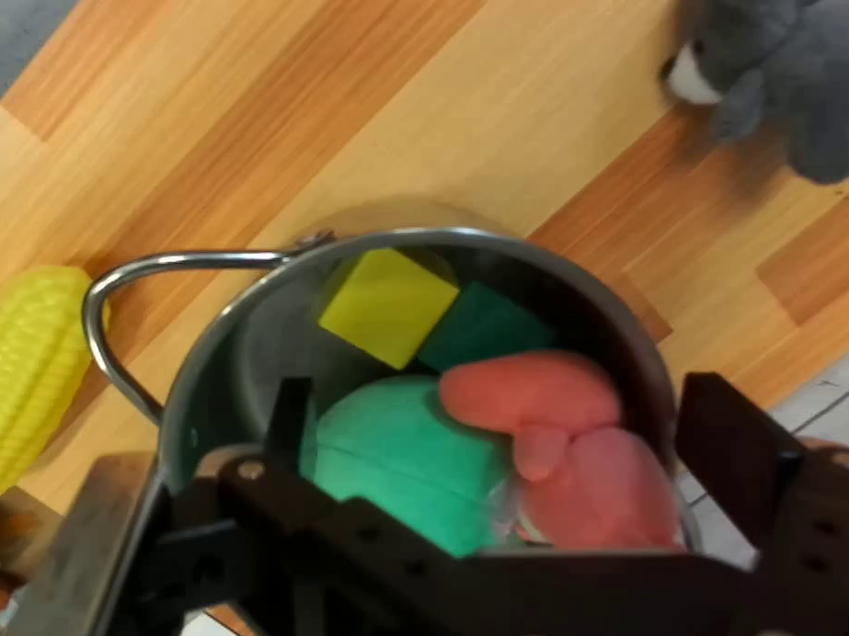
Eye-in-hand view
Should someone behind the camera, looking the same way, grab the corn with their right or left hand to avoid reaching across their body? left
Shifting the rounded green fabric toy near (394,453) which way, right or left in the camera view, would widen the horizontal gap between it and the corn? right
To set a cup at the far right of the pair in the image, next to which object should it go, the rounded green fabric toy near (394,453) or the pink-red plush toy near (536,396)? the pink-red plush toy
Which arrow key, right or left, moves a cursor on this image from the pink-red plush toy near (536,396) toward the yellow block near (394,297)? left
